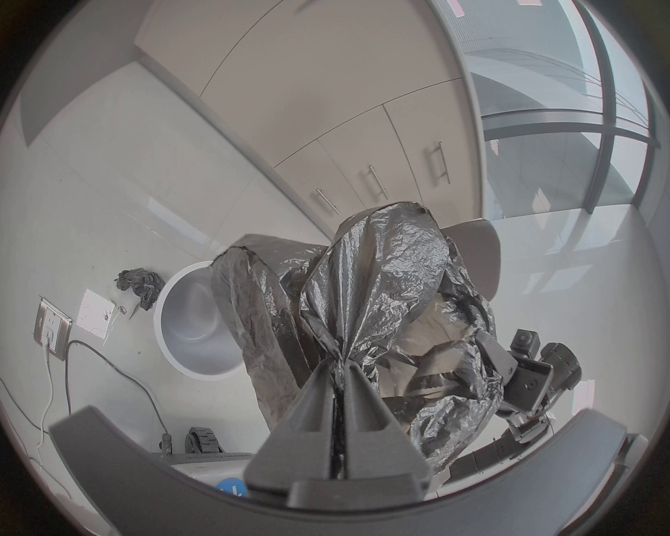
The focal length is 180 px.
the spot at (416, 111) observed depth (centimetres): 35.5
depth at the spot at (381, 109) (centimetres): 37.3
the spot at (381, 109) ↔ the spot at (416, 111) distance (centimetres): 9.2
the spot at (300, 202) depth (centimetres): 82.1
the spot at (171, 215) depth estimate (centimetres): 40.9
